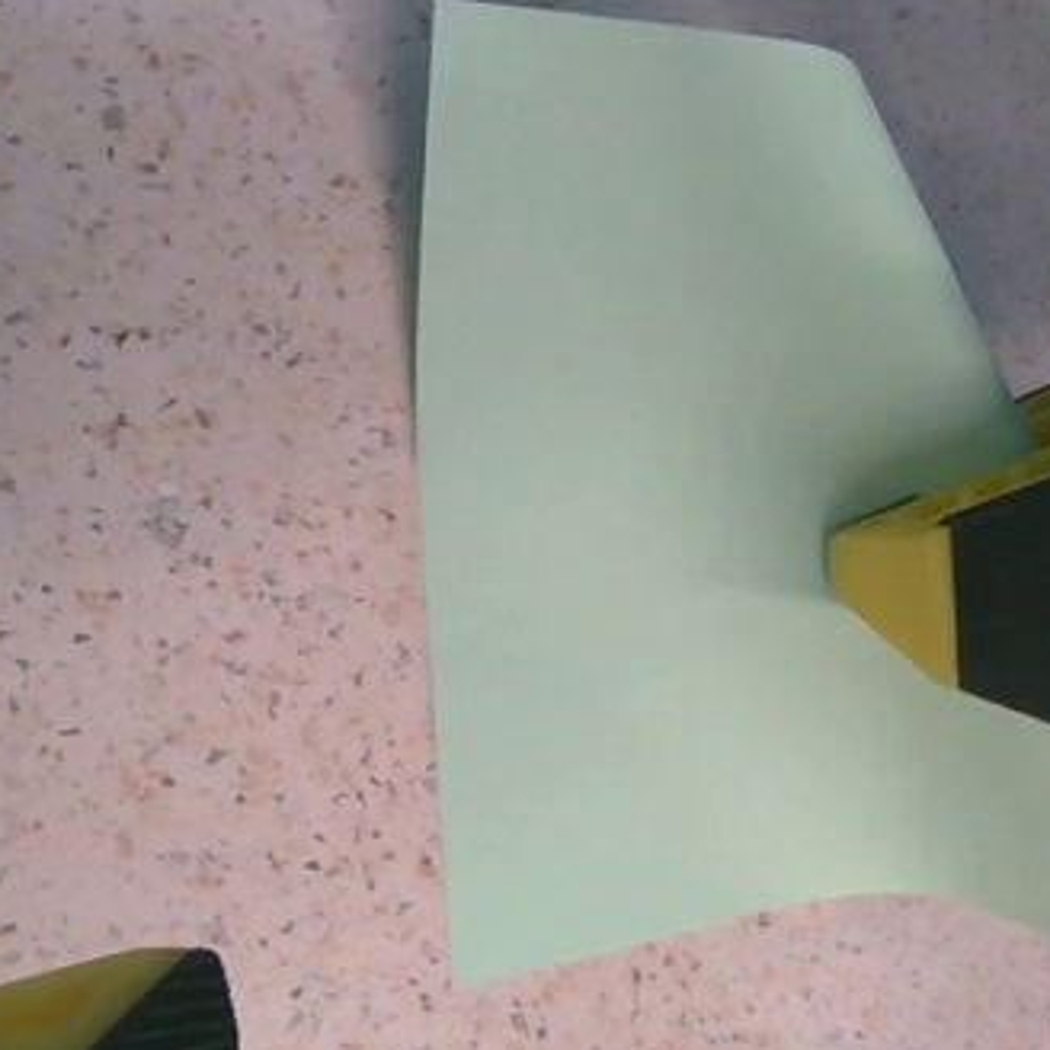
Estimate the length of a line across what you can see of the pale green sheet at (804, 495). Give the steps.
True size ≈ 19.4 cm
Edges: (785, 41), (821, 898)
Size in pixels = √((821 - 785)² + (898 - 41)²) = 858 px
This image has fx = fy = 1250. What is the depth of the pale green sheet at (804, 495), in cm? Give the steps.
Depth = focal length × true size / size in pixels = 1250 × 19.4 / 858 = 28.3 cm
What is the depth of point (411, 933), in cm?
23.1
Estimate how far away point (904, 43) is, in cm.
38.0
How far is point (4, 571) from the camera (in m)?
0.195
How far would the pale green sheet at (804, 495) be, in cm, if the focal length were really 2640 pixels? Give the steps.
Depth = focal length × true size / size in pixels = 2640 × 19.4 / 858 = 59.7 cm
